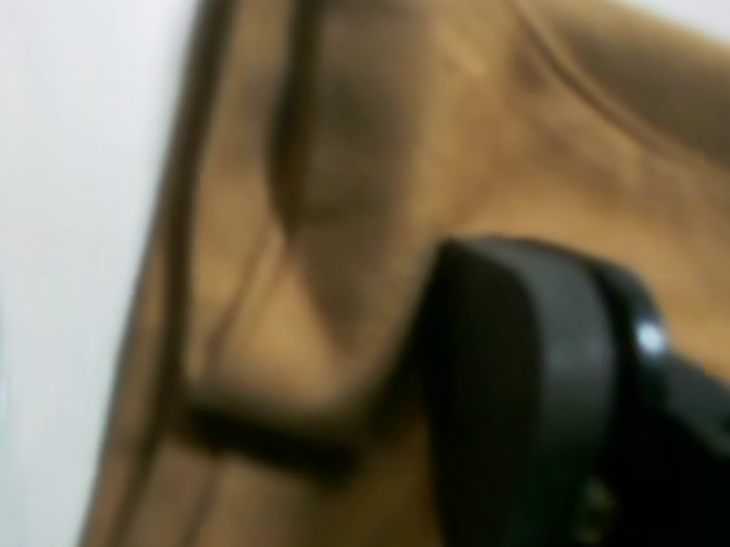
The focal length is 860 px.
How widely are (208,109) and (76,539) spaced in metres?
0.065

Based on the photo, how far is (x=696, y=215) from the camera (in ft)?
0.455

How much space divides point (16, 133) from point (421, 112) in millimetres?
57

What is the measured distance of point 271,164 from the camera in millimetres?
127

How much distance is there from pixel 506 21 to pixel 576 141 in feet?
0.069

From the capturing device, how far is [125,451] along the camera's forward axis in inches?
4.61

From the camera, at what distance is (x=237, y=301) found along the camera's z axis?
120mm

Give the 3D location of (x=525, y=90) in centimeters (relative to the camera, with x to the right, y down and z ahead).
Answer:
(2.4, -2.8, 14.2)

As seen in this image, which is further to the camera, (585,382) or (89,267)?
(89,267)

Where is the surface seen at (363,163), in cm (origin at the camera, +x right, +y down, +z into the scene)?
(-0.1, -1.5, 12.4)

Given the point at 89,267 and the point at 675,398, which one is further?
the point at 89,267

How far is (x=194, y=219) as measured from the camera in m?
0.121

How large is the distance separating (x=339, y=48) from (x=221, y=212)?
0.029 meters

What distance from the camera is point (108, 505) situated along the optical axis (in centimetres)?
11.6

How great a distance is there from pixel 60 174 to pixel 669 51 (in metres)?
0.096

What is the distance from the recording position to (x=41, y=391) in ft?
0.378

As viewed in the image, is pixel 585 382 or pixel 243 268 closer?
pixel 585 382

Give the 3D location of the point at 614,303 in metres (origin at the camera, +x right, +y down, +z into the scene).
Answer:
(0.022, 0.003, 0.085)

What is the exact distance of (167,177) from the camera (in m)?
0.124

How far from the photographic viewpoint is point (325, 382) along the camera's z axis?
11.8 cm

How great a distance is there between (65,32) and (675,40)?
9.5 cm
